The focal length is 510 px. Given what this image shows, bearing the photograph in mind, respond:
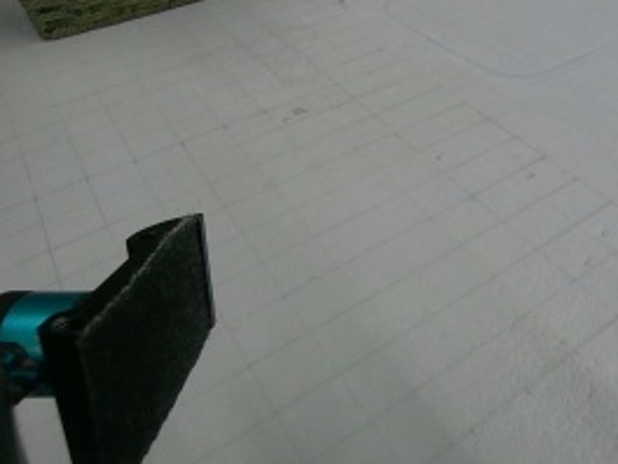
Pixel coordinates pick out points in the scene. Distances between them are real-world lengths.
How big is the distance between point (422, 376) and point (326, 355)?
33 millimetres

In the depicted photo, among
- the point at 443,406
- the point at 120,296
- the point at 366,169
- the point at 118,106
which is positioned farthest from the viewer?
the point at 118,106

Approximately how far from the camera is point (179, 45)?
34.7 cm

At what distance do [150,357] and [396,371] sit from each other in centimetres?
10.8

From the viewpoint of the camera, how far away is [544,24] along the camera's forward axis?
1.065ft

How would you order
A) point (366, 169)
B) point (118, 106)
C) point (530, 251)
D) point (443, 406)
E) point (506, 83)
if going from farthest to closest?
point (118, 106) → point (506, 83) → point (366, 169) → point (530, 251) → point (443, 406)

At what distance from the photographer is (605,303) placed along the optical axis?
17.6cm

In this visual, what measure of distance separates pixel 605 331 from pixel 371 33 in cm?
24.6

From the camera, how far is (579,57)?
29.3cm

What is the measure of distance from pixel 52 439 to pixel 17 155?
166 millimetres

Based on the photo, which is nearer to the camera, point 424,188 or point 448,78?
point 424,188

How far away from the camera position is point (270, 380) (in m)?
0.17

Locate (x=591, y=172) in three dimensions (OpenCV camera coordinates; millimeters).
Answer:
(132, -28, 223)

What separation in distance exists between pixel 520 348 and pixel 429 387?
3.5cm

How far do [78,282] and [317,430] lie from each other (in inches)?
4.55

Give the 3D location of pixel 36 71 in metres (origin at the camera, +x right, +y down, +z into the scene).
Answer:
(-0.171, -0.102, 0.340)

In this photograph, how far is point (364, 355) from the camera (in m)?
0.17

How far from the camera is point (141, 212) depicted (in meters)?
0.24

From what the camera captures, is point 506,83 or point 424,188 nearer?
point 424,188

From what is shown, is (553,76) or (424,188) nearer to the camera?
(424,188)

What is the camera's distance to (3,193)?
25.7 centimetres

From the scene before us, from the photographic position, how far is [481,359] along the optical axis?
0.17 metres

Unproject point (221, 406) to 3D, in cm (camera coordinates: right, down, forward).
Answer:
(-2.7, 5.6, 16.9)
